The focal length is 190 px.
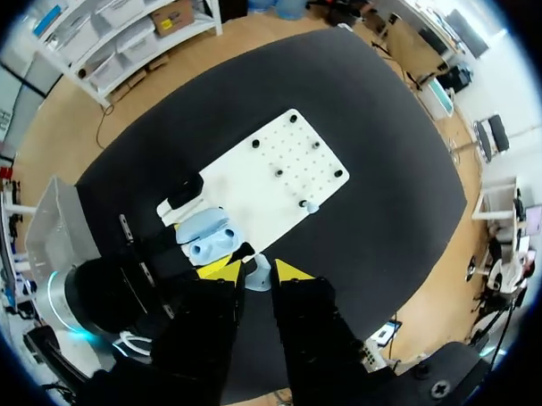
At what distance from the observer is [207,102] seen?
11.77 inches

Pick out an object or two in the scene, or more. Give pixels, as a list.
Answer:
- small pale earbud (256, 275)
- case (209, 236)

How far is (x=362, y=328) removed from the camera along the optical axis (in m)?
0.302

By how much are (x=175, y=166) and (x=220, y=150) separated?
83 millimetres

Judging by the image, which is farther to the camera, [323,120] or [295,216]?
[323,120]

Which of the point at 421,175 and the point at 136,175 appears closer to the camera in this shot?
the point at 136,175

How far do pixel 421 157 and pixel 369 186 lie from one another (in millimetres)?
190

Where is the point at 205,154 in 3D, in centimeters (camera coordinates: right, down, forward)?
(-10.8, -8.0, 29.4)

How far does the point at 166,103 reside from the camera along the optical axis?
0.292 metres

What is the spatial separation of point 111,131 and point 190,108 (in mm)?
1335

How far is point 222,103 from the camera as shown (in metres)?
0.301

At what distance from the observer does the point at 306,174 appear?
0.298 m

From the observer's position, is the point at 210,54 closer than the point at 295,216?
No

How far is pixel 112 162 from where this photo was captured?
0.276 metres

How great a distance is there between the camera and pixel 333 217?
30.5cm

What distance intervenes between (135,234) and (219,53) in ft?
4.843

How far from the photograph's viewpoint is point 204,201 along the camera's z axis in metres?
0.282

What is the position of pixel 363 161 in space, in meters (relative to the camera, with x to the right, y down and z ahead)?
(0.173, -0.075, 0.316)
